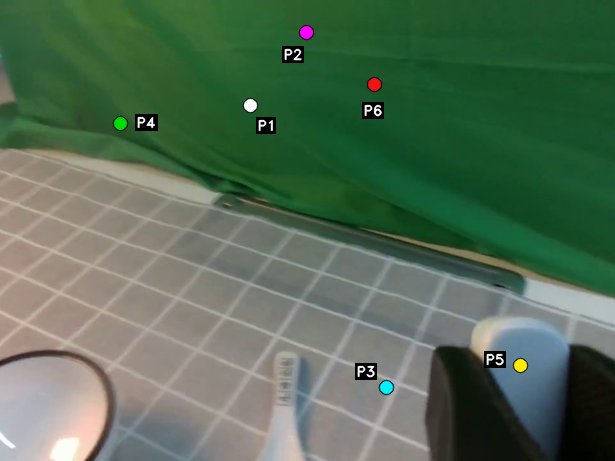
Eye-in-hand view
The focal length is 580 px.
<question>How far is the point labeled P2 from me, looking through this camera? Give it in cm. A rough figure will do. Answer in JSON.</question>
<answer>{"value_cm": 46}</answer>
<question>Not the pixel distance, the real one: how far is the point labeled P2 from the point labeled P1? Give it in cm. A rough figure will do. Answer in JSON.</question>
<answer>{"value_cm": 10}</answer>
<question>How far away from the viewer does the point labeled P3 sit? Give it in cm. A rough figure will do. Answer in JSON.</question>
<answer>{"value_cm": 40}</answer>
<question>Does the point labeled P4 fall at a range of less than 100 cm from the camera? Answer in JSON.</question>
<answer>{"value": true}</answer>
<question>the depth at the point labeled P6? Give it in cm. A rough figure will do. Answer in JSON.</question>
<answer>{"value_cm": 46}</answer>
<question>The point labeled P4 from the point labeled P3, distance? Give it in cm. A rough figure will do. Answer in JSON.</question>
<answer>{"value_cm": 42}</answer>
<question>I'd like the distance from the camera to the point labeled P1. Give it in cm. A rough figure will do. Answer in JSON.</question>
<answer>{"value_cm": 53}</answer>
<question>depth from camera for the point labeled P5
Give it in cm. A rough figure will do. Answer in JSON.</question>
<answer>{"value_cm": 11}</answer>
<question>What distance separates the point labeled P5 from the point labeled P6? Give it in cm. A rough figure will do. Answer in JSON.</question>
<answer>{"value_cm": 37}</answer>
